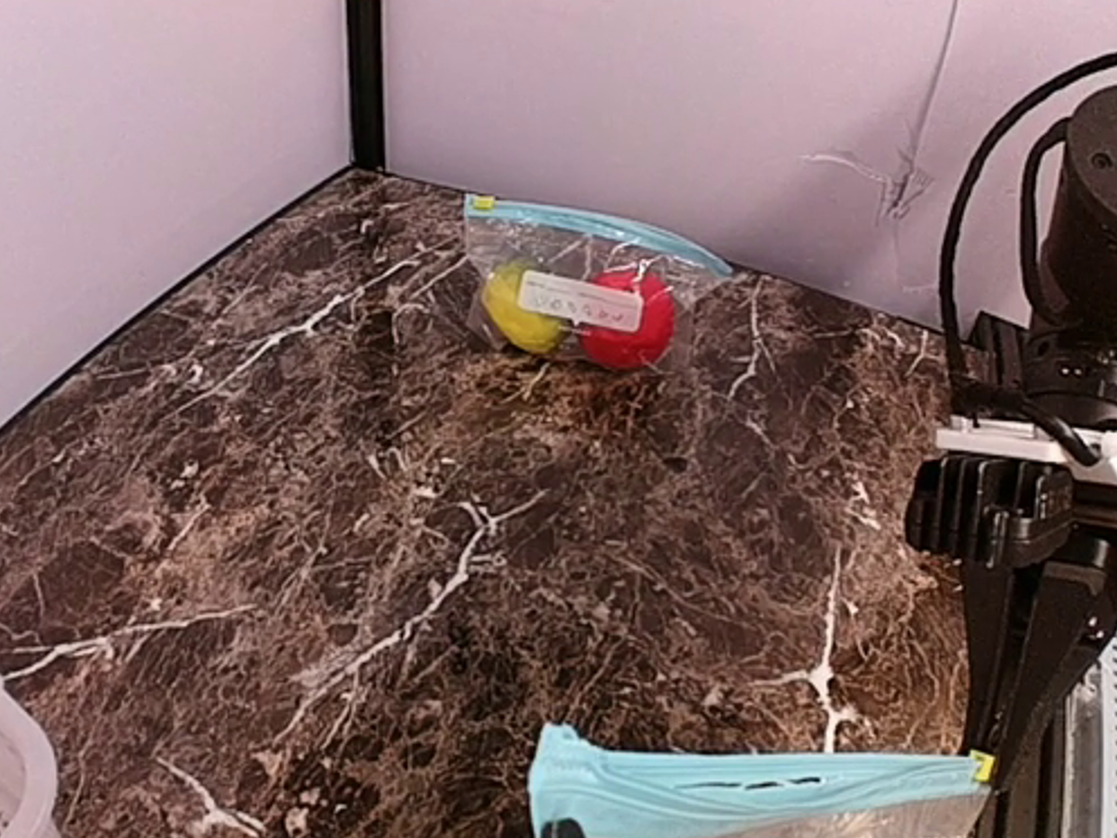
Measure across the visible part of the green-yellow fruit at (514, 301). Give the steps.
Real span ≈ 7.1 cm
Endpoints: (494, 271), (547, 352)
Span in the image = √((547 − 494)² + (352 − 271)²) = 97 px
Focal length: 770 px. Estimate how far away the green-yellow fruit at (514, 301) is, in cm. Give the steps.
Depth = focal length × real span / span in the image = 770 × 7.1 / 97 = 56.4 cm
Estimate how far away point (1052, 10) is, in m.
0.492
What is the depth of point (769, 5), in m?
0.613
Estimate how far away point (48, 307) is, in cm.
54.6
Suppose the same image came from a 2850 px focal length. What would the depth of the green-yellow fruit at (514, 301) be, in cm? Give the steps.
Depth = focal length × real span / span in the image = 2850 × 7.1 / 97 = 208.6 cm
